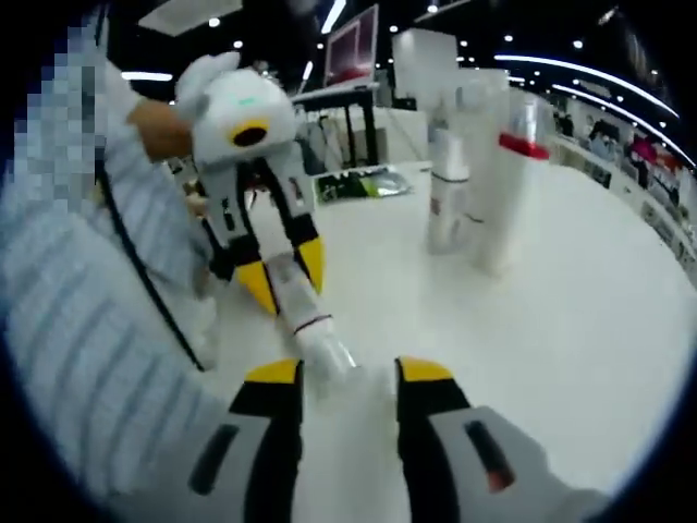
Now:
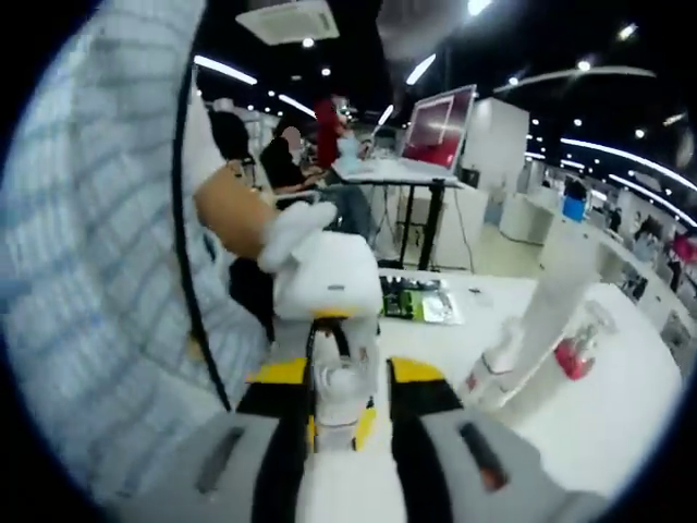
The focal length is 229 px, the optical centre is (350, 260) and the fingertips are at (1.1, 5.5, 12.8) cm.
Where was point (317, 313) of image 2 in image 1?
[234, 134]
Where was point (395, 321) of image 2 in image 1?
[349, 200]
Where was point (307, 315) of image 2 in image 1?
[226, 147]
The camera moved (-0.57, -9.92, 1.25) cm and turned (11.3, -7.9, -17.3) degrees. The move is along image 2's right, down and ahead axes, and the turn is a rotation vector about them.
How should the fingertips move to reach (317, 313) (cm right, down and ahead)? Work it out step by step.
In image 1: (234, 134)
Lens distortion: too large to triangulate
Estimated depth: about 13.3 cm
Right of the camera = (x - centre x) * depth / focal length = (317 - 350) * 13.3 / 229 = -1.9 cm
Down from the camera = (y - centre y) * depth / focal length = (313 - 260) * 13.3 / 229 = 3.1 cm
From the fingertips = (right, down, depth) - fingertips = (-1.9, 3.1, 13.3) - (1.1, 5.5, 12.8) = (-3.0, -2.4, 0.5) cm
Between the fingers? no
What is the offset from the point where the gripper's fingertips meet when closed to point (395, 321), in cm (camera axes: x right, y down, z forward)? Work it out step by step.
In image 1: (349, 200)
Lens distortion: small
Corrected for the turn = (349, 200) rotated by (-11.3, 7.9, 17.3) degrees = (391, 252)
Shift in y = 252 - 321 = -69 px
Pixels from centre = 252 - 260 = -8 px
Depth = (focal length * move down - pixels from centre * move ahead) / shift = (229 * (-9.92) - (-8) * 1.25) / (-69) = (-2271.68 - (-10)) / (-69) = -2261.68 / (-69) = 32.8 cm
Right of the camera: about 6.8 cm
Down from the camera: about 9.1 cm
From the fingertips = (right, down, depth) - fingertips = (6.8, 9.1, 32.8) - (1.1, 5.5, 12.8) = (5.7, 3.6, 20.0) cm
Between the fingers? no
